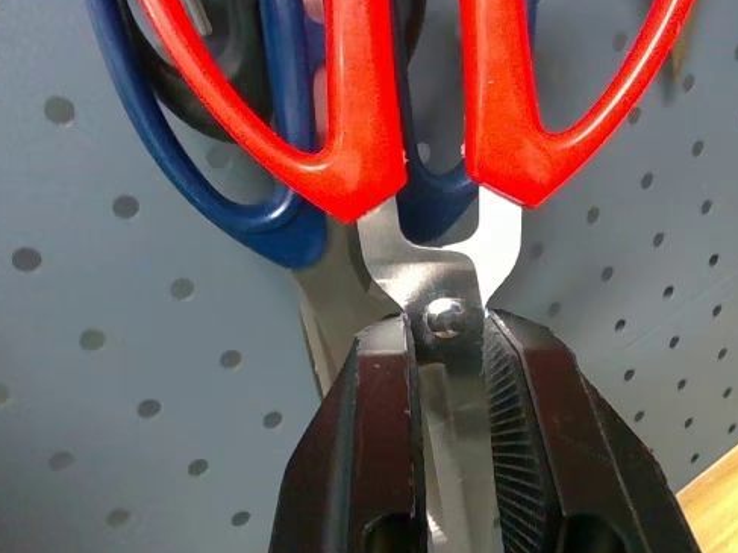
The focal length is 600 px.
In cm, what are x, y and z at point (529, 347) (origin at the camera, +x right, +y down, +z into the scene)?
(2.2, 1.0, 8.2)

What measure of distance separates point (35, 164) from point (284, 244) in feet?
0.191

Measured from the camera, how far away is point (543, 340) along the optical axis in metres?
0.084

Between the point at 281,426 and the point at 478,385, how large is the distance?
0.089m

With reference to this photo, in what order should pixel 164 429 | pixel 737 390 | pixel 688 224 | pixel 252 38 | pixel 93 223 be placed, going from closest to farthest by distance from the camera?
pixel 252 38, pixel 93 223, pixel 164 429, pixel 688 224, pixel 737 390

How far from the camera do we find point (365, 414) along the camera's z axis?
0.072 m

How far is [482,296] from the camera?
0.099 meters

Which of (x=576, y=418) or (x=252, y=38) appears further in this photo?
(x=252, y=38)

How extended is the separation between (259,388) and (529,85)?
11.7 centimetres

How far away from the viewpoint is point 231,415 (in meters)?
0.169

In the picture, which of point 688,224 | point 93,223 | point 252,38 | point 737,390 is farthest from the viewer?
point 737,390

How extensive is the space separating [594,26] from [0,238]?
0.163 meters

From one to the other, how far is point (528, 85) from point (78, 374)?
0.128m

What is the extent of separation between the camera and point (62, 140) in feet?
0.427

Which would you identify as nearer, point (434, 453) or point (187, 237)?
point (434, 453)

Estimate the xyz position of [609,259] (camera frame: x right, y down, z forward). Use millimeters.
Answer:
(83, -6, 203)

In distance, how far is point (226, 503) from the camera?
0.593ft

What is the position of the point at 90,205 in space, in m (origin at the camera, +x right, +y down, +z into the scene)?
(-0.063, -0.016, 0.136)

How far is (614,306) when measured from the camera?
21.3 centimetres

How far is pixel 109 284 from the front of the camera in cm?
14.4

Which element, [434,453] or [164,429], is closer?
[434,453]

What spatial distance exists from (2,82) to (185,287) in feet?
0.190

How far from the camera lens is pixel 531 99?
83 millimetres
